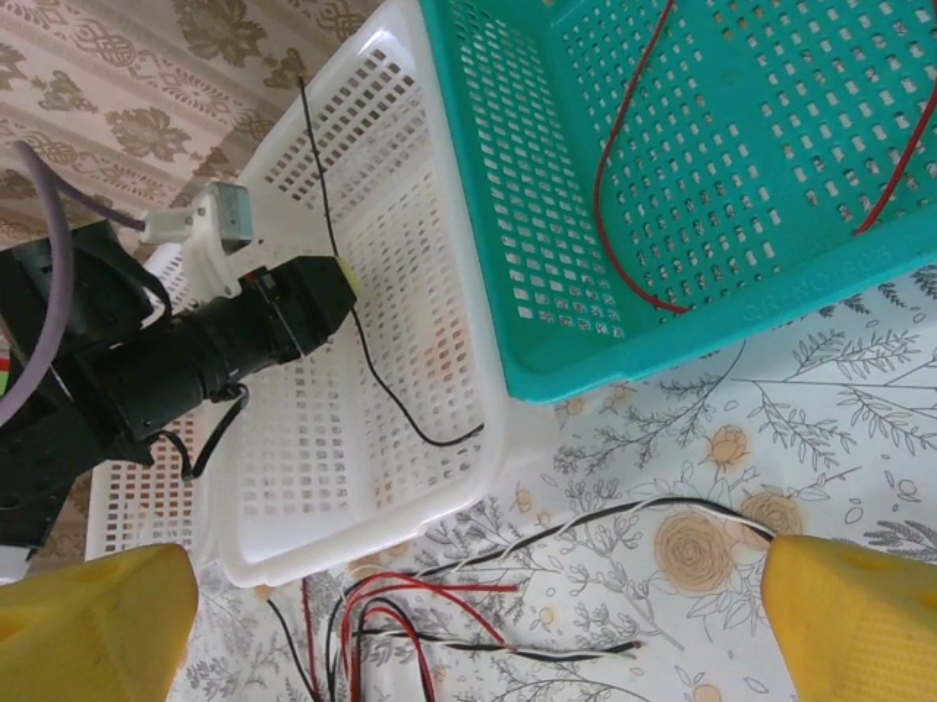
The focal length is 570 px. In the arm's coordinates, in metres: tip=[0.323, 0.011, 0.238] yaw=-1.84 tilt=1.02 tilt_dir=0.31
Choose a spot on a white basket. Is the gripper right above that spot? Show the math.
White basket: pixel (319, 478)
Going straight down, the gripper lands at: (814, 556)
Error right in the image ≈ -0.332 m
Error up in the image ≈ 0.066 m
Image right, in the arm's axes = (cos(yaw), sin(yaw)) = (cos(-1.84), sin(-1.84)) = (-0.266, -0.964)
Image up, in the arm's axes = (-sin(yaw), cos(yaw)) = (0.964, -0.266)
Move = error right × image right + error up × image up = -0.332 × (-0.266, -0.964) + 0.066 × (0.964, -0.266) = (0.152, 0.302) m
New position = tip + move = (0.323, 0.011) + (0.152, 0.302) = (0.475, 0.313) m
Length of the move = √(0.152² + 0.302²) = 0.338 m
Lined up (within 0.02 m)? 0.338 ≥ 0.02, so no
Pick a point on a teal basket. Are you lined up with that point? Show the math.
Teal basket: pixel (776, 110)
Going straight down, the gripper lands at: (814, 556)
Error right in the image ≈ 0.031 m (measured in the arm's xy plane; from this camera angle, the point appears left of the landing spot)
Error up in the image ≈ 0.223 m
Image right, in the arm's axes = (cos(yaw), sin(yaw)) = (cos(-1.84), sin(-1.84)) = (-0.266, -0.964)
Image up, in the arm's axes = (-sin(yaw), cos(yaw)) = (0.964, -0.266)
Move = error right × image right + error up × image up = 0.031 × (-0.266, -0.964) + 0.223 × (0.964, -0.266) = (0.207, -0.089) m
New position = tip + move = (0.323, 0.011) + (0.207, -0.089) = (0.530, -0.078) m
Length of the move = √(0.207² + (-0.089)²) = 0.225 m
Lined up (within 0.02 m)? 0.225 ≥ 0.02, so no
